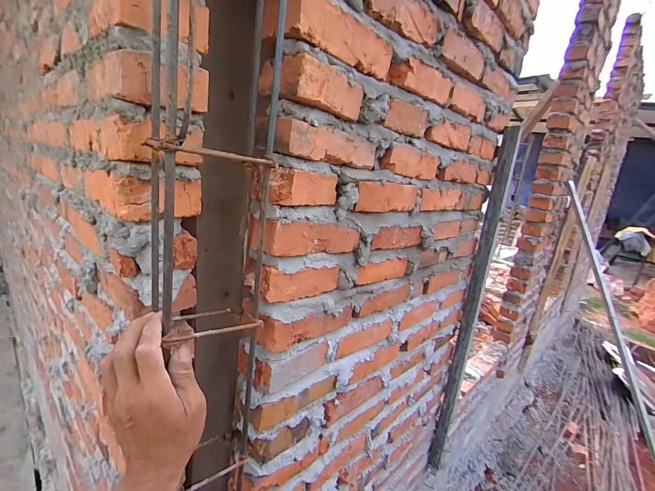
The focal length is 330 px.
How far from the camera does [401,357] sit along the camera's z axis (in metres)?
0.724

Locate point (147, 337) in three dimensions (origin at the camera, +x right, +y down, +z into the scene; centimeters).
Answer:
(-17.0, 8.7, 31.1)

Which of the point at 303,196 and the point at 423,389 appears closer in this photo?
the point at 303,196

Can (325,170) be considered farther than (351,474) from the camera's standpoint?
No

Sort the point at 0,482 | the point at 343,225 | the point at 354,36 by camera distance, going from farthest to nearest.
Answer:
the point at 0,482 → the point at 343,225 → the point at 354,36

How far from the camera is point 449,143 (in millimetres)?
617

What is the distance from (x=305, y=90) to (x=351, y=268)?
0.252 m

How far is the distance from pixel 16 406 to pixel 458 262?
218.3cm

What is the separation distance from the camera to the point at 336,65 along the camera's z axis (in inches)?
15.07

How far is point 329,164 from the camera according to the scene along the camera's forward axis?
0.417 meters

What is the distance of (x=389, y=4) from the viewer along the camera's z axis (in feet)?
1.356

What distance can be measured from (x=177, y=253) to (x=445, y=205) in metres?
0.507

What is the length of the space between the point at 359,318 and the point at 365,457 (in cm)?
35.1

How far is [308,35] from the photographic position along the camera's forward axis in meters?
0.347

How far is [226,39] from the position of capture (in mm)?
473

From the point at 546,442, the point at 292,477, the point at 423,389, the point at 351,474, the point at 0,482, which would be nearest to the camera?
the point at 292,477

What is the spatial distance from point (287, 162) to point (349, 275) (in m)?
0.196

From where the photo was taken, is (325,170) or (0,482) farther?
(0,482)

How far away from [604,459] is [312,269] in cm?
251.5

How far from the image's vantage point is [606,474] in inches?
71.40

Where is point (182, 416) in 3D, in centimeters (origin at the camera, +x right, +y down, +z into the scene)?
(-13.3, 15.8, 30.4)

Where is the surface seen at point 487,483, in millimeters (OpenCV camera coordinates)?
(778, 1156, 1588)

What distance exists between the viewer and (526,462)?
70.97 inches
